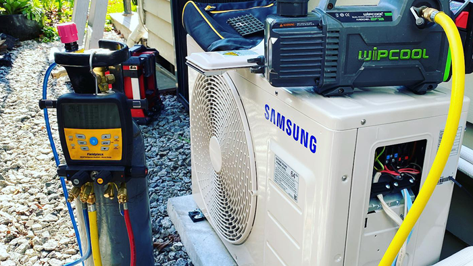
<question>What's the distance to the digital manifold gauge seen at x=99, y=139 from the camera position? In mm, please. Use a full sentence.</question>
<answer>The z-distance from the camera to the digital manifold gauge seen at x=99, y=139 is 1475 mm.</answer>
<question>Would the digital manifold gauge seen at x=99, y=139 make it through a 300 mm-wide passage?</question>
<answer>yes</answer>
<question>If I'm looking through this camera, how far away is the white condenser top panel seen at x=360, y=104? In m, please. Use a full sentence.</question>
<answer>Along the camera's viewing axis, the white condenser top panel seen at x=360, y=104 is 1.254 m out.</answer>
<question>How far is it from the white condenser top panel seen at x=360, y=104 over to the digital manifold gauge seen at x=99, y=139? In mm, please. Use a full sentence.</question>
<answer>The distance from the white condenser top panel seen at x=360, y=104 to the digital manifold gauge seen at x=99, y=139 is 582 mm.</answer>
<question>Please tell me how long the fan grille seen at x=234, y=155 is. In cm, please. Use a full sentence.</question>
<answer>Measured along its longest side, the fan grille seen at x=234, y=155 is about 41.8 cm.</answer>
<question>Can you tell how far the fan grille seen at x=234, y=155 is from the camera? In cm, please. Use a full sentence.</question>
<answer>Looking through the camera, the fan grille seen at x=234, y=155 is about 160.2 cm away.</answer>
